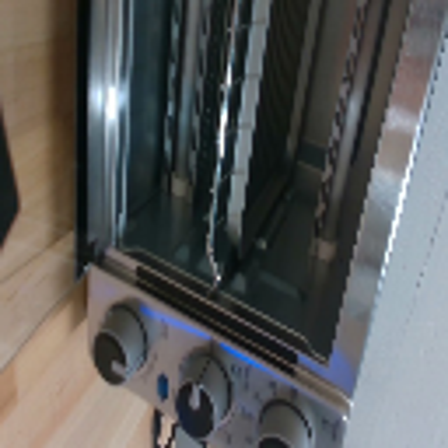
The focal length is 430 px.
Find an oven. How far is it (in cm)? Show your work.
Pixel: (246, 166)
Opposite edges: (78, 224), (397, 224)
Span in pixels = 397 − 78 = 319 px
Real span ≈ 21.3 cm
Distance = focal length × real span ÷ span in pixels = 430 × 21.3 ÷ 319 = 28.7 cm
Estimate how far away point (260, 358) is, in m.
0.294
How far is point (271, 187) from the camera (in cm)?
44.3
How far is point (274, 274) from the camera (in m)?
0.341
